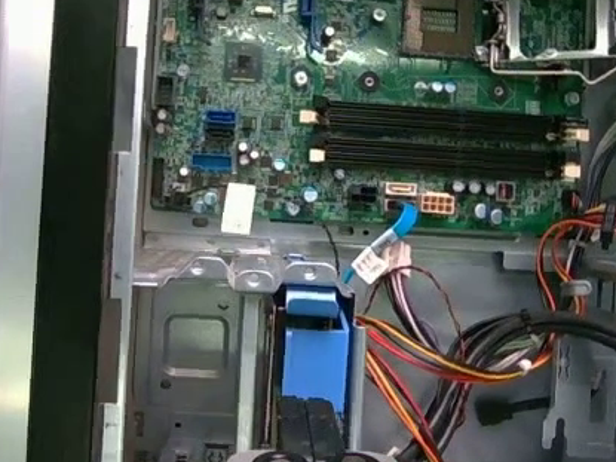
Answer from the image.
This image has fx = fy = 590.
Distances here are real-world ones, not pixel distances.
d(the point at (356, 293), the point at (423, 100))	12cm
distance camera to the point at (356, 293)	34cm
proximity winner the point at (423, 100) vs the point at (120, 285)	the point at (120, 285)
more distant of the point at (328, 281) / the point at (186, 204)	the point at (186, 204)
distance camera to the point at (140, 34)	17cm
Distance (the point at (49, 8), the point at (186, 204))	14cm
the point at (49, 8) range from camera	33cm
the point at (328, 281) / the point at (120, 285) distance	7cm
